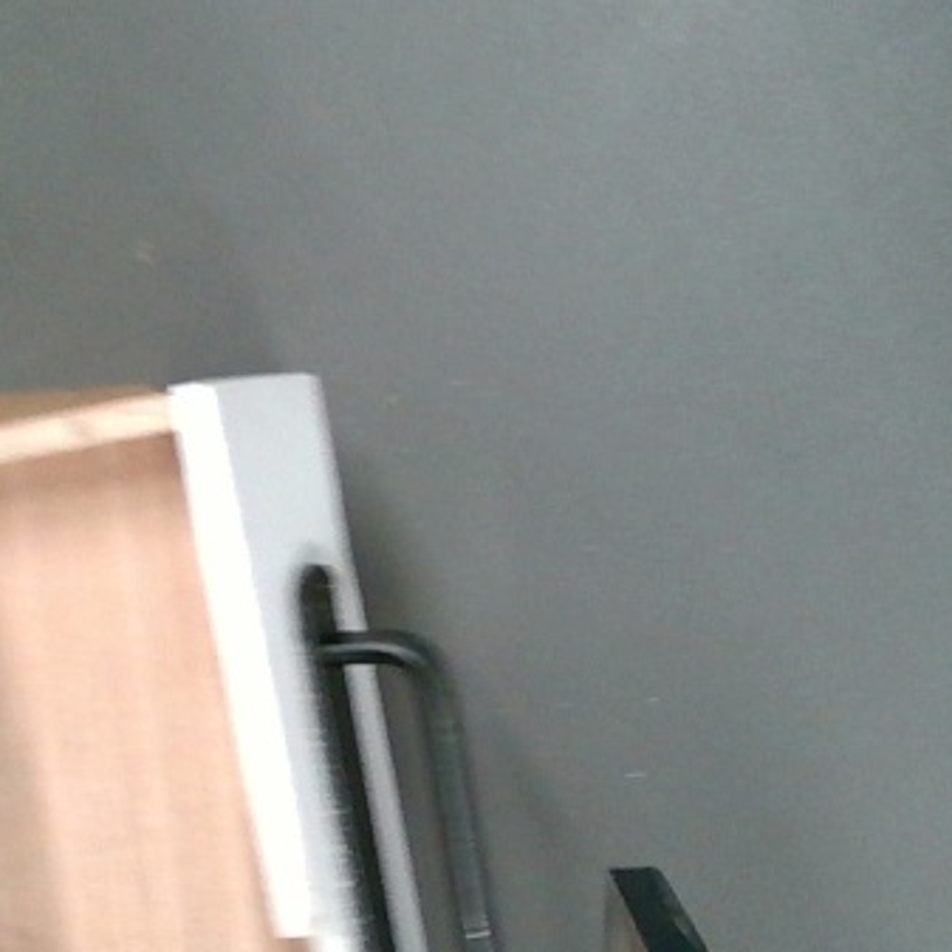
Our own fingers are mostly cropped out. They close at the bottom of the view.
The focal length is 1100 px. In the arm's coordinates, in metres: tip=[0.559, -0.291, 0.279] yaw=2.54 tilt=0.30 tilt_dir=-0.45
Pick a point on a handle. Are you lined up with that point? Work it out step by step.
Handle: pixel (444, 738)
Going straight down, the gripper lands at: (547, 591)
Error right in the picture ≈ -0.008 m
Error up in the picture ≈ -0.014 m
Picture right, in the arm's axes = (cos(yaw), sin(yaw)) = (cos(2.54), sin(2.54)) = (-0.824, 0.566)
Picture up, in the arm's axes = (-sin(yaw), cos(yaw)) = (-0.566, -0.824)
Move = error right · picture right + error up · picture up = -0.008 · (-0.824, 0.566) + (-0.014) · (-0.566, -0.824) = (0.015, 0.007) m
Goal = tip + move = (0.559, -0.291) + (0.015, 0.007) = (0.574, -0.284) m
Length of the move = √(0.015² + 0.007²) = 0.017 m
Lined up (within 0.02 m)? 0.017 < 0.02, so yes
